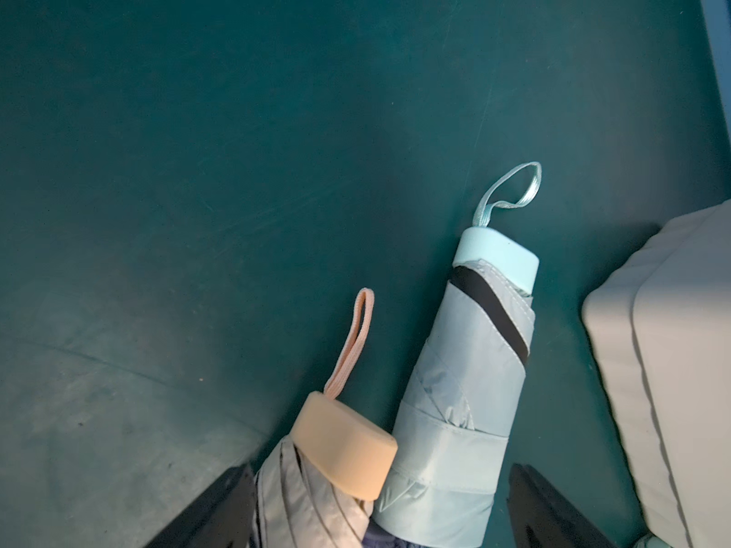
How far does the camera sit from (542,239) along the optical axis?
8.44 inches

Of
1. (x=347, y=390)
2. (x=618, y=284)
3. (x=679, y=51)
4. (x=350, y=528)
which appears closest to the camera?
(x=350, y=528)

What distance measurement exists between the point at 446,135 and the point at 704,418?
0.736 feet

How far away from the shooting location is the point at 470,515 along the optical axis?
14.9 cm

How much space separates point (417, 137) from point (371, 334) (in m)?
0.11

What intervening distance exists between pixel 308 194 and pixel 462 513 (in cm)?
16.8

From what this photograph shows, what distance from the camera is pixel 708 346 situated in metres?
0.15

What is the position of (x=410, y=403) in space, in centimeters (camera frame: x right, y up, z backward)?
(2.3, -6.2, -15.4)

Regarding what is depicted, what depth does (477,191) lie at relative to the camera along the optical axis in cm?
19.4

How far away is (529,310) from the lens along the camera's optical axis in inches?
6.60

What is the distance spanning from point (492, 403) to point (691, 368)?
12.5 cm

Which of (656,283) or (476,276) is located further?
(656,283)

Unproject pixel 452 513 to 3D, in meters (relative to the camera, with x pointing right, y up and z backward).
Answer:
(0.043, -0.111, -0.144)

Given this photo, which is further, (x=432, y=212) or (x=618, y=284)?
(x=618, y=284)

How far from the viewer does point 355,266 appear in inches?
6.44

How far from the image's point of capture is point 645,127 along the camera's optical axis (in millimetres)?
262

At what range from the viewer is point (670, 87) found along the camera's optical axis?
27.6 cm

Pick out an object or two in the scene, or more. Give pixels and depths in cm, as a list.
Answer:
- table (185,189): 13.8 cm
- mint umbrella (464,380): 14.7 cm
